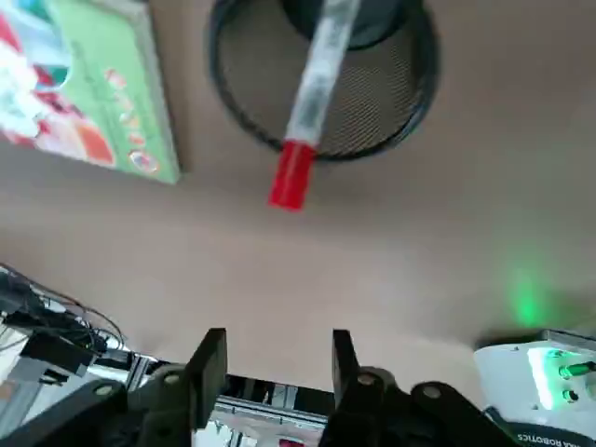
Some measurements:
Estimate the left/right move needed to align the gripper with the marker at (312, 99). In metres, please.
Right by 0.014 metres
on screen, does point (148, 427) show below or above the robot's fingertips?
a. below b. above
a
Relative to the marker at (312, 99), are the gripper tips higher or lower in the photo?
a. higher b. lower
b
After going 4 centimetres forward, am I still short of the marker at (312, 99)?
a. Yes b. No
a
